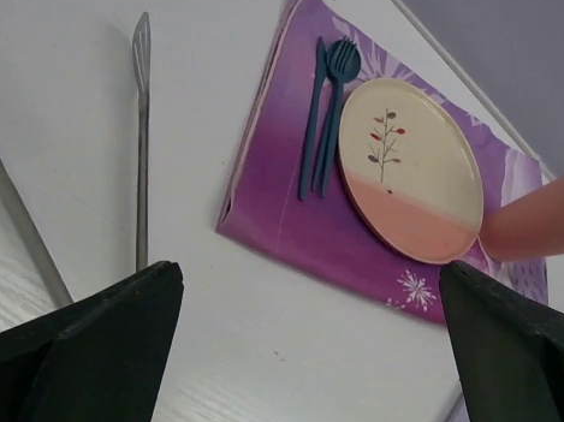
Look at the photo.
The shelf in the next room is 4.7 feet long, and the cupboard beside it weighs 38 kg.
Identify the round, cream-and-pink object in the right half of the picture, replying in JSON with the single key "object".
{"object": "plate"}
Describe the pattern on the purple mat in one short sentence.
The purple mat has pale, flower-like designs on it.
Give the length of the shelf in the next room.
The shelf in the next room is 4.7 feet long.
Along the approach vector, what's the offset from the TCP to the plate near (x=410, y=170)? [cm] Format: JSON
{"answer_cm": 27}
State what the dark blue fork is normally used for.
It is normally used for picking up and eating food.
